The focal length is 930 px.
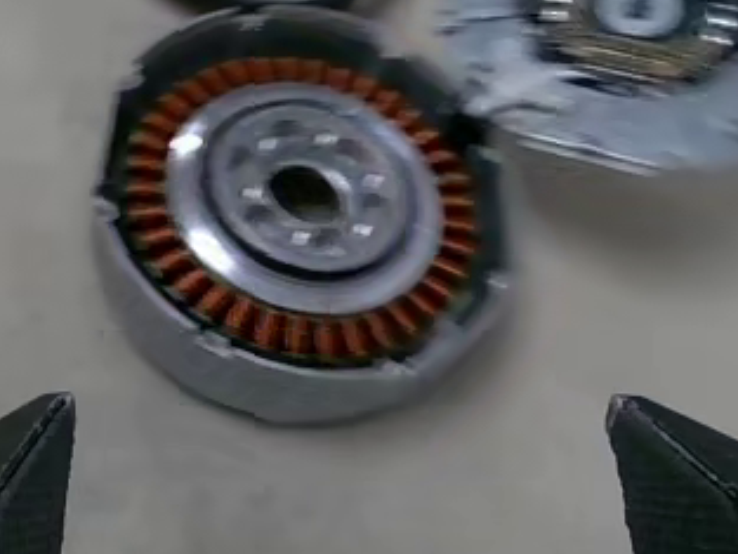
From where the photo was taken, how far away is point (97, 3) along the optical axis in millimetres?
185

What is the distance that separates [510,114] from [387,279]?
0.042 m

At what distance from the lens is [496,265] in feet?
0.554

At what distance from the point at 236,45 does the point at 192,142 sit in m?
0.028

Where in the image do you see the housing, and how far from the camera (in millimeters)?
[300, 210], 165 millimeters

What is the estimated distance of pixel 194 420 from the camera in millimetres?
155

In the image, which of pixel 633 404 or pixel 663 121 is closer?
pixel 633 404

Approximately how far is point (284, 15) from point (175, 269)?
59 mm

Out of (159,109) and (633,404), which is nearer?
(633,404)

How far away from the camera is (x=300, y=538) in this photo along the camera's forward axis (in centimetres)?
15.0

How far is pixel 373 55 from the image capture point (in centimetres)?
18.2

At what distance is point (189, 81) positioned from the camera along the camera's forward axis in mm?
171

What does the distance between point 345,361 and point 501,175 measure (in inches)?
2.02

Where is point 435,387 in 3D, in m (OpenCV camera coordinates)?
(0.011, 0.020, 0.171)

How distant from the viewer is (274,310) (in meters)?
0.151

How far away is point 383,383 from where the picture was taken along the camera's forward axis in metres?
0.154

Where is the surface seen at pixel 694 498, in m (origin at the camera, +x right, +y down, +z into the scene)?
(0.029, 0.020, 0.089)
